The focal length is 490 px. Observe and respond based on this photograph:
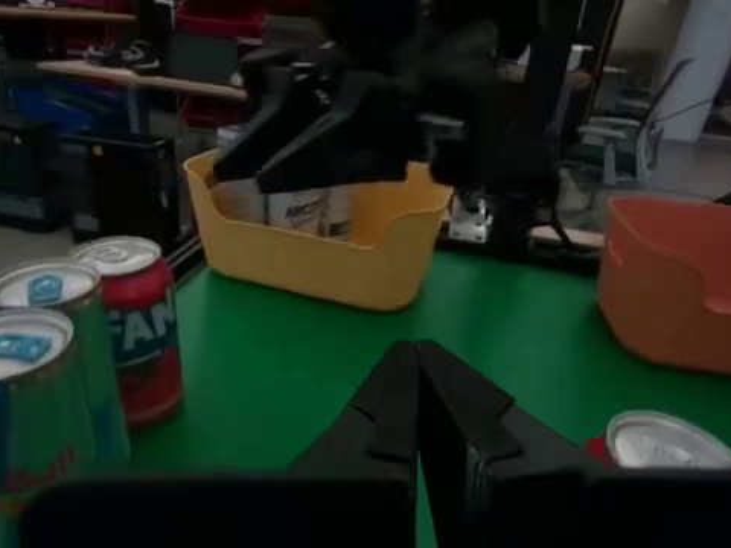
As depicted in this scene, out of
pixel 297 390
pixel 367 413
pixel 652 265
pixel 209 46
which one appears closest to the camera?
pixel 367 413

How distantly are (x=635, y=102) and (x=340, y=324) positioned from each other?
14.268 ft

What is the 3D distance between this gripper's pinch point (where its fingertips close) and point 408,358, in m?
0.01

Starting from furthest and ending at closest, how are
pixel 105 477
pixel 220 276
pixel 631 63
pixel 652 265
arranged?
pixel 631 63 → pixel 220 276 → pixel 652 265 → pixel 105 477

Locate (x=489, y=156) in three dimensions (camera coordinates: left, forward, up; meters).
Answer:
(-0.060, 0.240, 0.057)

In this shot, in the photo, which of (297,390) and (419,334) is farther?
(419,334)

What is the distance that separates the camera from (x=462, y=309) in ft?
1.77

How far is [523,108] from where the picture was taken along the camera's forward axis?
23.06 inches

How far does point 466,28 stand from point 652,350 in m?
0.35

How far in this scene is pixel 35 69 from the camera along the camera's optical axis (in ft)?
9.28

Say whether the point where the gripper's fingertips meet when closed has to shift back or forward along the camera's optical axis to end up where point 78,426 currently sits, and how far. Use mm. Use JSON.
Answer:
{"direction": "forward", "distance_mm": 112}

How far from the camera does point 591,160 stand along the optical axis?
3.05 m

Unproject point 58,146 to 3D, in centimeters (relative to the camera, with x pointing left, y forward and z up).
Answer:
(146.7, 233.5, 60.7)

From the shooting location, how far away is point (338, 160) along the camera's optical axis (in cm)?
25.5

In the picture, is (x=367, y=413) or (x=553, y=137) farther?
(x=553, y=137)

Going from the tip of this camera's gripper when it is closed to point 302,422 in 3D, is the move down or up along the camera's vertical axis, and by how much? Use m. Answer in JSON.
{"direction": "down", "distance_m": 0.091}

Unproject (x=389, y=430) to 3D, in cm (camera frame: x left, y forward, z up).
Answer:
(-0.3, 6.6, -2.1)

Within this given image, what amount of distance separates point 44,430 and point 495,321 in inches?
16.54

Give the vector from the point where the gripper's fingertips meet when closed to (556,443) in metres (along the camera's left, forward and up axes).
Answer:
(-0.015, -0.047, -0.001)

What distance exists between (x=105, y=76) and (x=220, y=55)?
1.942ft

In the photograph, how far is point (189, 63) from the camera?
2.51 meters

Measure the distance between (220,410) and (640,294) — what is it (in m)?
0.39

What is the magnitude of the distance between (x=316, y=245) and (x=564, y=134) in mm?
2961

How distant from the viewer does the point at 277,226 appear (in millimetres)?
532

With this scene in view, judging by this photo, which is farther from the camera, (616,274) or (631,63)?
(631,63)

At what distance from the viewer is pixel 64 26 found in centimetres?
329.8

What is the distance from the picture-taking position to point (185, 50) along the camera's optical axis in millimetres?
2532
